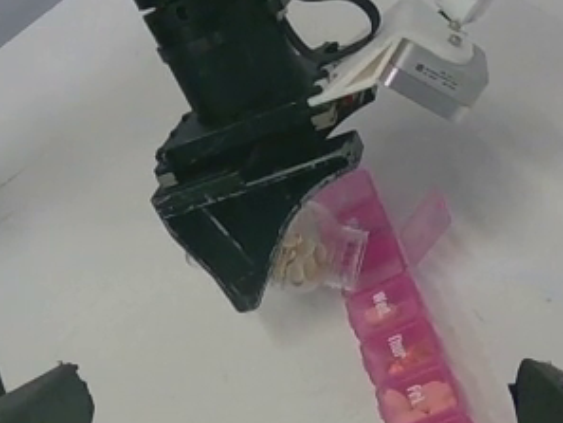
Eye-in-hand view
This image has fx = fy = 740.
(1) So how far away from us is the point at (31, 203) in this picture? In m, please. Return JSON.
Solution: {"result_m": 0.615}
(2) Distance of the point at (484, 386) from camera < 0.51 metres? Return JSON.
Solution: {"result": true}
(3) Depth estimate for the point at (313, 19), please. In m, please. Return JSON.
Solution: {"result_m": 0.600}
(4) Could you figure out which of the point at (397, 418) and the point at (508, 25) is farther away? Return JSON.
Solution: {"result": "point at (508, 25)"}
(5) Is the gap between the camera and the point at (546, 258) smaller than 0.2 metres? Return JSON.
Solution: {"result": false}
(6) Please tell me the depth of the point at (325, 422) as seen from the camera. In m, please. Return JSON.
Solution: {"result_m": 0.386}
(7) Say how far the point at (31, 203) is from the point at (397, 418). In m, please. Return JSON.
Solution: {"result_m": 0.387}
